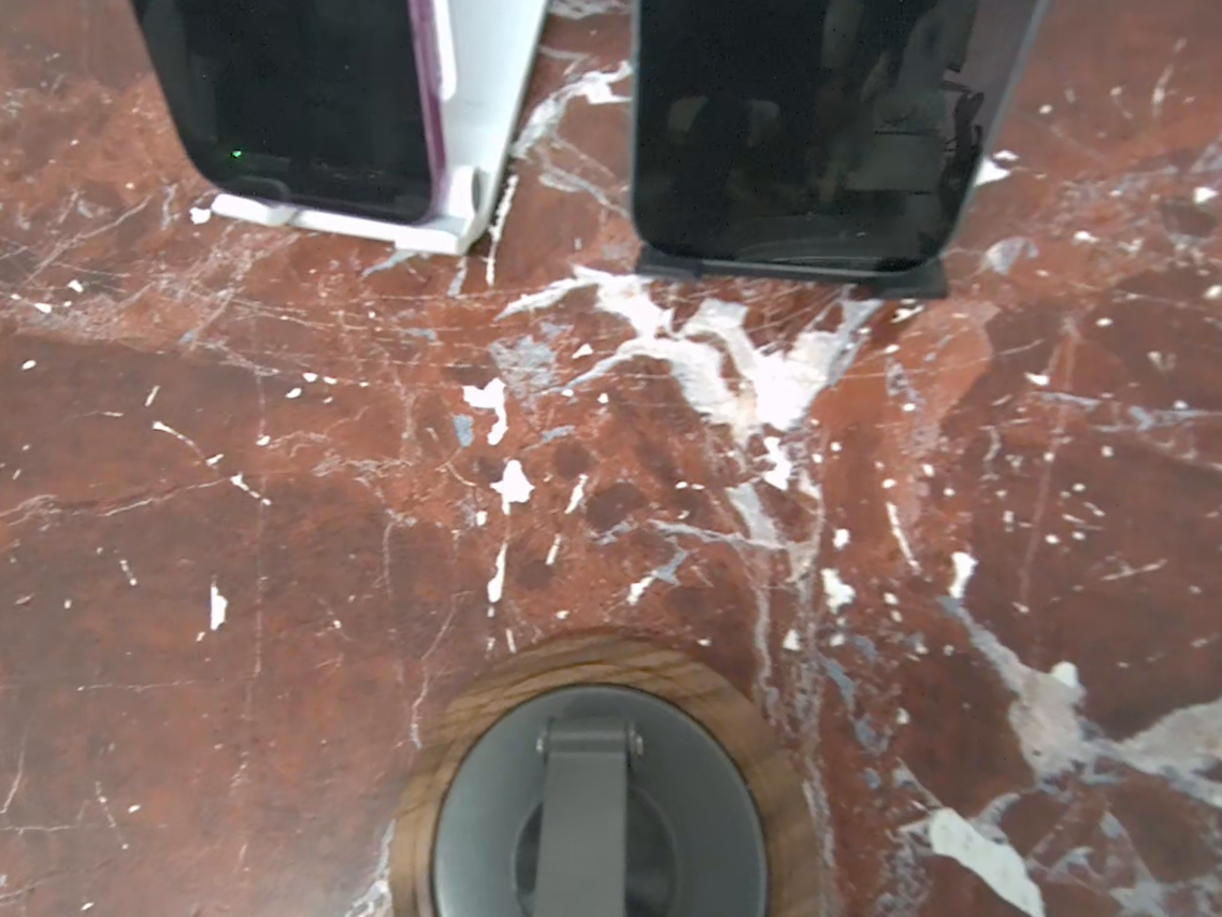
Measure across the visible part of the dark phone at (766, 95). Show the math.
Actual size ~ 6.9 cm
Edge pixels: (635, 95), (1005, 95)
Size in pixels = 1005 - 635 = 370 px
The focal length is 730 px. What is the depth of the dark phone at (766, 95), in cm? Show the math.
Depth = focal length * actual size / size in pixels = 730 * 6.9 / 370 = 13.6 cm
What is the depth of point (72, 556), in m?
0.20
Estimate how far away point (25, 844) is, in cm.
18.4
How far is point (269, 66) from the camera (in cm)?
16.4
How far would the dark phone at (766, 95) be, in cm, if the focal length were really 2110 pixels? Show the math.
Depth = focal length * actual size / size in pixels = 2110 * 6.9 / 370 = 39.3 cm
